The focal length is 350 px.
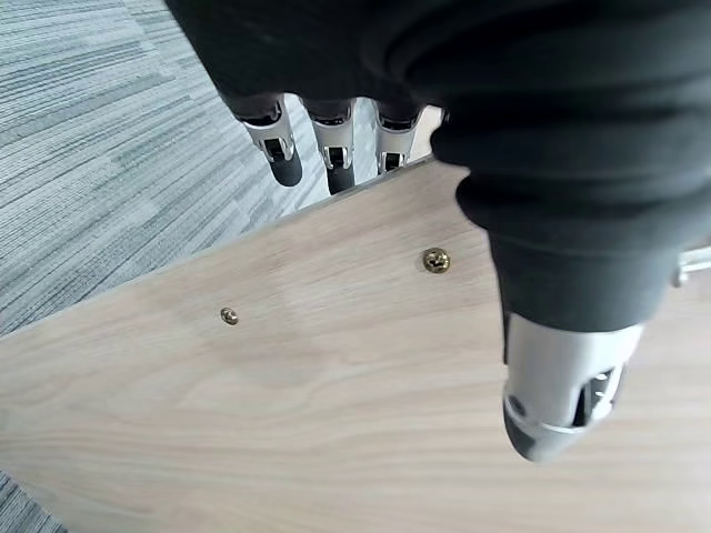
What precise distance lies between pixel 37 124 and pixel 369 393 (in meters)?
0.823

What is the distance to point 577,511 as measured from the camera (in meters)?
0.187

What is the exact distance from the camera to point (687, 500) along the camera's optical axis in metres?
0.163

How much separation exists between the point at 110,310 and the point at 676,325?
287 mm

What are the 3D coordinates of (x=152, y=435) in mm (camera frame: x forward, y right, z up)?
(286, -172, -123)

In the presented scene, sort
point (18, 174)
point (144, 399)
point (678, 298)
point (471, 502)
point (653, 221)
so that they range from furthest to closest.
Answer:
1. point (18, 174)
2. point (144, 399)
3. point (471, 502)
4. point (678, 298)
5. point (653, 221)

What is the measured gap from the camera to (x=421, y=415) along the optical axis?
18.2 cm

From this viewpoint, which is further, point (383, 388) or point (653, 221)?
point (383, 388)

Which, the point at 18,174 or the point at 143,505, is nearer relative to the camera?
the point at 143,505

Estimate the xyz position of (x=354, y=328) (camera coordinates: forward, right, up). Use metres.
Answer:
(0.163, -0.004, -0.020)

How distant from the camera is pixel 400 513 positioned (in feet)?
0.775

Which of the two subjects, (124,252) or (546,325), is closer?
(546,325)

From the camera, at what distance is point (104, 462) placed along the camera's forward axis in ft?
1.110

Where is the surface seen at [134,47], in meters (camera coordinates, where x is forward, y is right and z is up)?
(0.840, -0.551, 0.572)

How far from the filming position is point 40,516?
0.520 m

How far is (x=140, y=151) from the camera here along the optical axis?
0.794m

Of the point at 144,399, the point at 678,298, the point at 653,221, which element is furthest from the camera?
the point at 144,399

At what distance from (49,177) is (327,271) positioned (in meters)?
0.753

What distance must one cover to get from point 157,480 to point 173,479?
0.026 metres

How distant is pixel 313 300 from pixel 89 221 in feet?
2.387

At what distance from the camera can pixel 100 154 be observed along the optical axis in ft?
2.351

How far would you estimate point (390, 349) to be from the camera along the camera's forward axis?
16.4 centimetres

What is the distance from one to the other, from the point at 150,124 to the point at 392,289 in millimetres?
937
